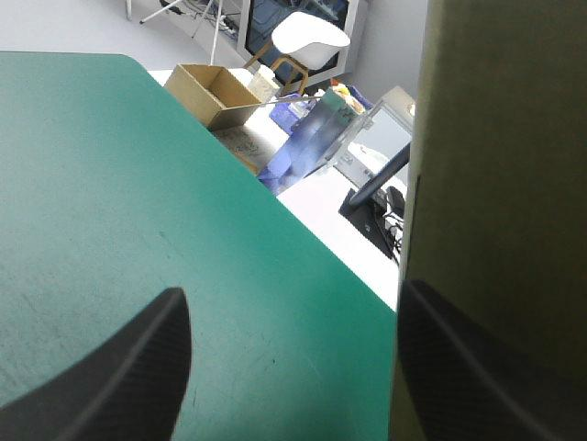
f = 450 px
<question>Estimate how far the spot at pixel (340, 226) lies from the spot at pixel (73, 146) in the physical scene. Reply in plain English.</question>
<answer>Close to 0.78 m.</answer>
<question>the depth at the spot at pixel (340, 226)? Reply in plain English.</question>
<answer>About 1.24 m.</answer>
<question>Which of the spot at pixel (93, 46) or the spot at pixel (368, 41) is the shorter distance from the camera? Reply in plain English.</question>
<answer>The spot at pixel (93, 46), it seems.</answer>
